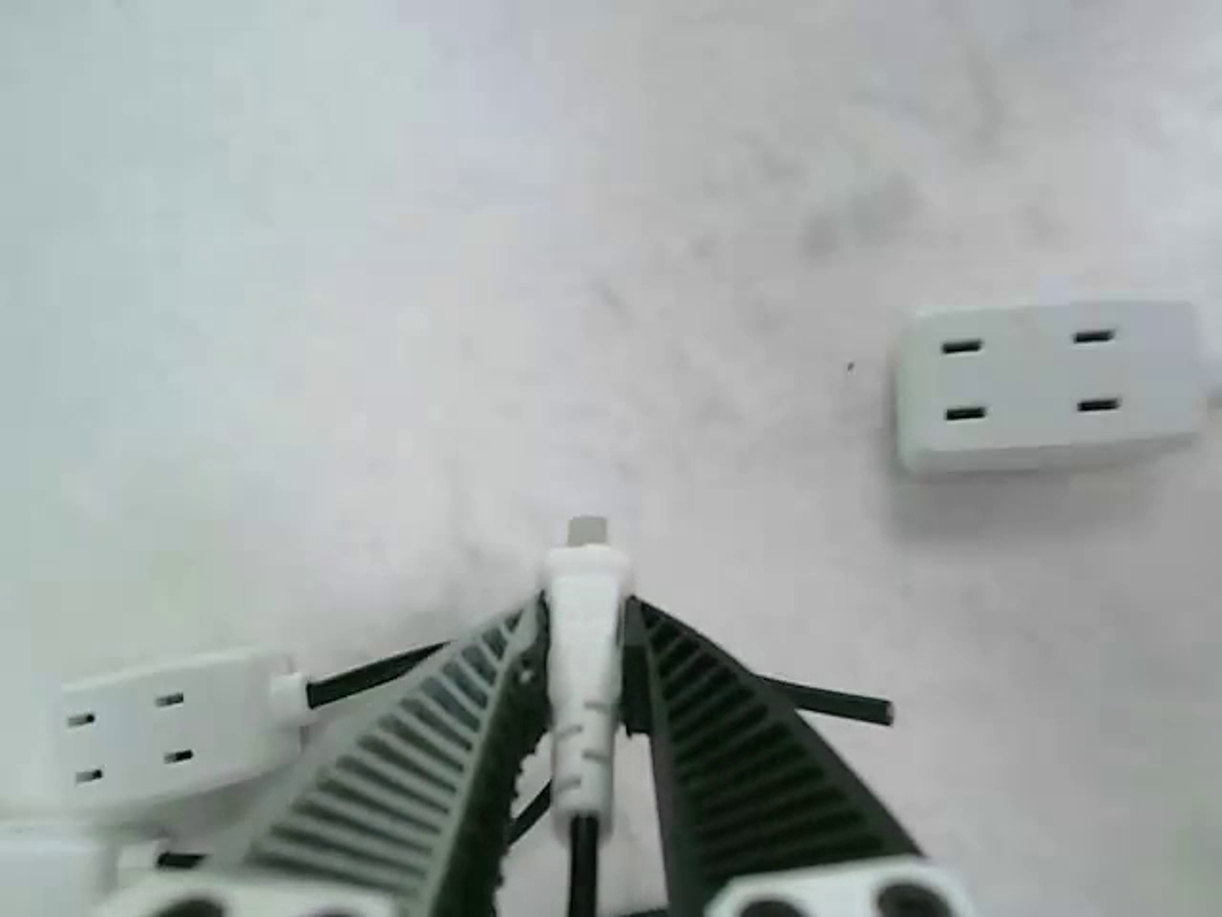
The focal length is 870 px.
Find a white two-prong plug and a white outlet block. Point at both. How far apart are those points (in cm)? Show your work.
White two-prong plug: at (583, 570), depth ≈ 13.5 cm
White outlet block: at (1051, 383), depth ≈ 15.3 cm
Gap in the image plane ≈ 8.7 cm
Depth gap = 15.3 − 13.5 = 1.8 cm
Distance = √(gap in the image plane² + depth gap²) = √(8.7² + 1.8²) = 8.9 cm
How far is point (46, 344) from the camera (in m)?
0.201
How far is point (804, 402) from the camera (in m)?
0.163
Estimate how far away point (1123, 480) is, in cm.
15.2
